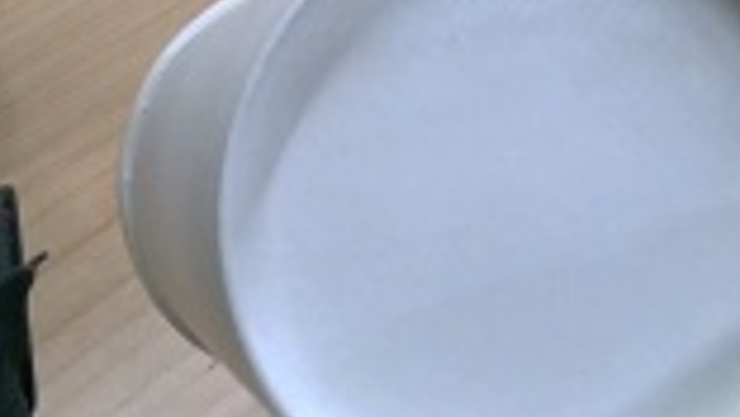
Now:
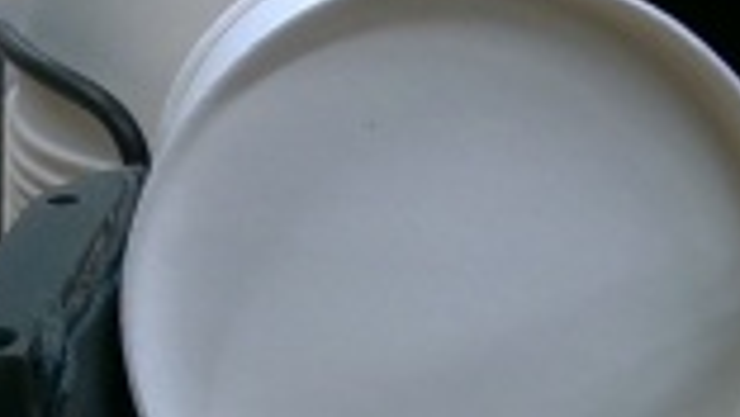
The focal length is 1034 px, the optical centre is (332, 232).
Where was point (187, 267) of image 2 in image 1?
moved
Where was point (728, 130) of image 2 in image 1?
moved
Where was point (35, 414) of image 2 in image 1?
on the gripper
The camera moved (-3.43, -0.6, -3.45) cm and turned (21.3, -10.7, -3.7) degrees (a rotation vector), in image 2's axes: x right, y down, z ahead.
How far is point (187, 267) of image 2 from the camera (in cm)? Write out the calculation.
Match in image 1: it moved, so can't triangulate
Depth ≈ 8.9 cm
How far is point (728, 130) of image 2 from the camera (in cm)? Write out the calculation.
Match in image 1: it moved, so can't triangulate
Depth ≈ 8.8 cm
